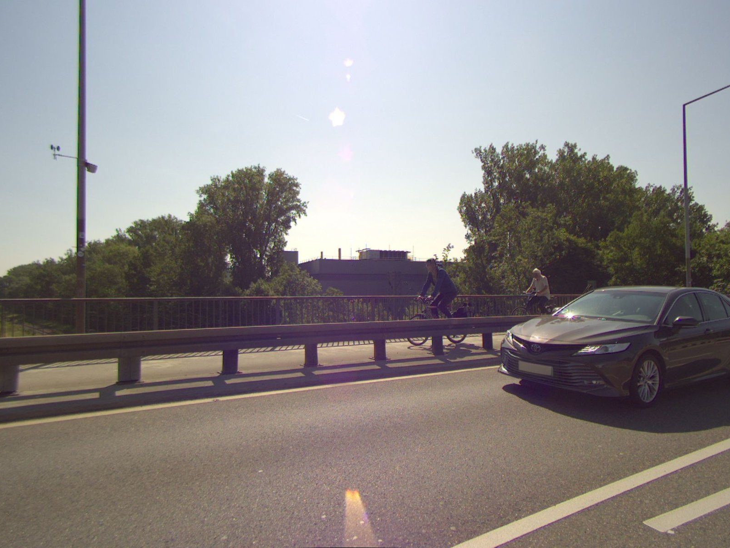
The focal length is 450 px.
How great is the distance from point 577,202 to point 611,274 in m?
26.2

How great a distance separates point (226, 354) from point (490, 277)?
46.6 m

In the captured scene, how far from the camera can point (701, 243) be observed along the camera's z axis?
4307 centimetres

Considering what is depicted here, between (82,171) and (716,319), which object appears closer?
(716,319)

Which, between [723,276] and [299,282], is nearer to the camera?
[723,276]

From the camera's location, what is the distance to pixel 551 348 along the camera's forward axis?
646 cm

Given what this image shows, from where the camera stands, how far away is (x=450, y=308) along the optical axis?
33.2 ft

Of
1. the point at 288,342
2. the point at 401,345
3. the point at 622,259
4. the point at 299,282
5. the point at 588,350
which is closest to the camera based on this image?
the point at 588,350

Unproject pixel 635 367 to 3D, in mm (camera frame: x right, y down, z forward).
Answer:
(3423, 1144, 5786)

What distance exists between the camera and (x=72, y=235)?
799 centimetres

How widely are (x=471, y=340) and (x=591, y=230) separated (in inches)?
2381

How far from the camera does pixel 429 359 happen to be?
8.16 meters

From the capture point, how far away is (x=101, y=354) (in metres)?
5.41

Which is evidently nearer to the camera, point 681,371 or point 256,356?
point 681,371

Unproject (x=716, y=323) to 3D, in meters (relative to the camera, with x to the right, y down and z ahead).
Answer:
(4.84, 0.66, 6.33)

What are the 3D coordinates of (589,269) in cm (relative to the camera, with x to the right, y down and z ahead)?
(2547, -51, 5168)

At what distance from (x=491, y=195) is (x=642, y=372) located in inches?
2987

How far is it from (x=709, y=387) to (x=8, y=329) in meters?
11.0

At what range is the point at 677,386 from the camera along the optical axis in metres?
6.09

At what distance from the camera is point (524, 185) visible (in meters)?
73.6

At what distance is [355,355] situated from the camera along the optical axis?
27.6 feet

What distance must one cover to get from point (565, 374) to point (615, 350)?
0.70 metres

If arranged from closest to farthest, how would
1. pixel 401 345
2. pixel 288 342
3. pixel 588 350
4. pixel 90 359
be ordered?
pixel 90 359 < pixel 588 350 < pixel 288 342 < pixel 401 345
